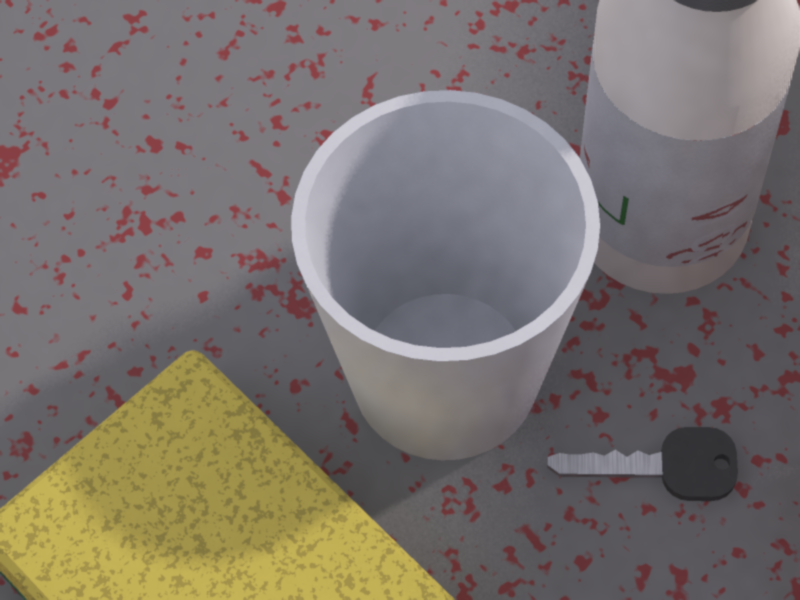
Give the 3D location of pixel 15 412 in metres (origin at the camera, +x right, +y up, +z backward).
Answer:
(-0.096, -0.028, -0.521)

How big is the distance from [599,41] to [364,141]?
0.06 metres

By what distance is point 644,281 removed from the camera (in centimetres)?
52.9

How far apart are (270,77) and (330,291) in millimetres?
105

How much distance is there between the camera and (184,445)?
488 millimetres

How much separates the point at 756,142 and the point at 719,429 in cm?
7.7

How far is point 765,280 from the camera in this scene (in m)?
0.53

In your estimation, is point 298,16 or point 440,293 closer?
point 440,293

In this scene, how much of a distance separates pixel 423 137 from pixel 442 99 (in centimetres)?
1.3

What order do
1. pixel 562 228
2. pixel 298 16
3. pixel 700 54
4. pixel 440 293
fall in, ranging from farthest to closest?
pixel 298 16 > pixel 440 293 > pixel 562 228 > pixel 700 54

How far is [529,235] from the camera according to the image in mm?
492

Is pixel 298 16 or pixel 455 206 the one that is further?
pixel 298 16

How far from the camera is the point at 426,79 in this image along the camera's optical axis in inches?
22.17

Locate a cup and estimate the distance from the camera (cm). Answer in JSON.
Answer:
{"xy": [445, 263], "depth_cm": 51.8}

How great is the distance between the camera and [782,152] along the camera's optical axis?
55.1 centimetres

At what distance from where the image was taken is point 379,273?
20.11 inches

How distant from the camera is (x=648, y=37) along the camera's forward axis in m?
0.45

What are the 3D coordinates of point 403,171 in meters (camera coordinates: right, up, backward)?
(0.001, 0.030, -0.485)
